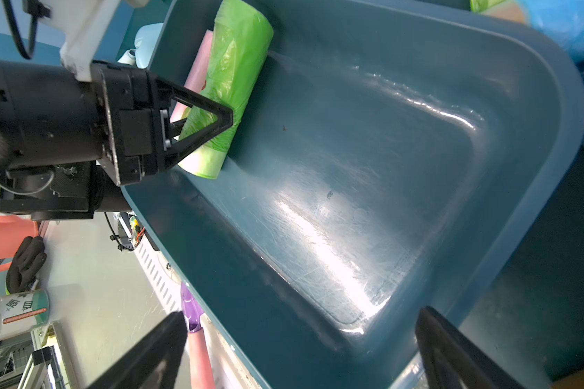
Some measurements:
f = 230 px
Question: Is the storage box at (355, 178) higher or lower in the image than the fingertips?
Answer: higher

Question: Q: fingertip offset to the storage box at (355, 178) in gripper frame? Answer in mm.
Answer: 54 mm to the right, 6 mm up, 138 mm forward

